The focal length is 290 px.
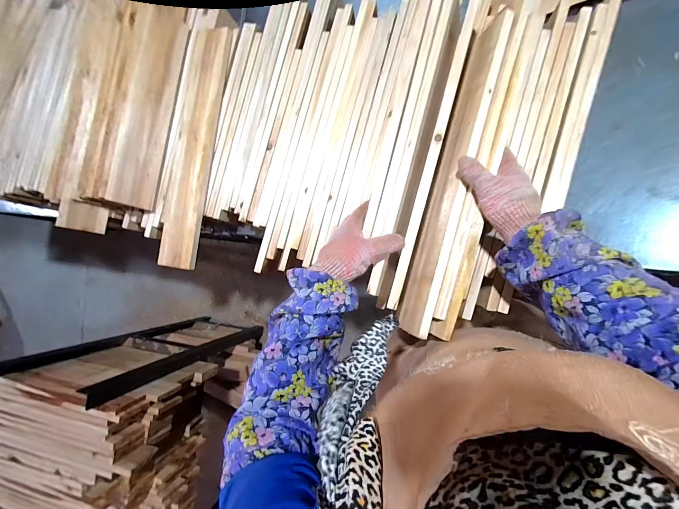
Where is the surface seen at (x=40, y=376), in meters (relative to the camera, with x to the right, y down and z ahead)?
(-0.704, 0.287, 0.675)

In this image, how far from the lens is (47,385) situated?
654mm

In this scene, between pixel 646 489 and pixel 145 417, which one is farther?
pixel 145 417

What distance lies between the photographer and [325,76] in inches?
21.46

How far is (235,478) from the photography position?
0.271m

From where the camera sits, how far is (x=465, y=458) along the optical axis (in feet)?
0.599

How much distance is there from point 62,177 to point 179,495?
901mm

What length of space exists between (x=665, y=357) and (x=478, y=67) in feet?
1.423

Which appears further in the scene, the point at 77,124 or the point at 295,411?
the point at 77,124

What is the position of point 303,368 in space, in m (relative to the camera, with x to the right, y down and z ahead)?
(-0.044, 0.139, 0.349)

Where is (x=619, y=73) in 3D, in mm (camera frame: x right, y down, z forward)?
(501, -325, 515)

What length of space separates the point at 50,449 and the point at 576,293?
3.485 ft

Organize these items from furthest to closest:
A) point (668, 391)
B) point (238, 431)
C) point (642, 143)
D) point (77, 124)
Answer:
point (77, 124), point (642, 143), point (238, 431), point (668, 391)

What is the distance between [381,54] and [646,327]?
0.550 meters

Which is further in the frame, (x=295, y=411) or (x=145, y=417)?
(x=145, y=417)

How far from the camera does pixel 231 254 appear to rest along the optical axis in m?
1.367

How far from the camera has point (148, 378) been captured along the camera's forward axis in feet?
2.544

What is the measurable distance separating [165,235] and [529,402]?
24.50 inches

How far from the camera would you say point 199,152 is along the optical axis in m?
0.569

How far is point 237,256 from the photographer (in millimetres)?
1373

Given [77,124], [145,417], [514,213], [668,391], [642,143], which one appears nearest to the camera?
[668,391]

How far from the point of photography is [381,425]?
0.768 ft

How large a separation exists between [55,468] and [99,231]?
0.563 metres
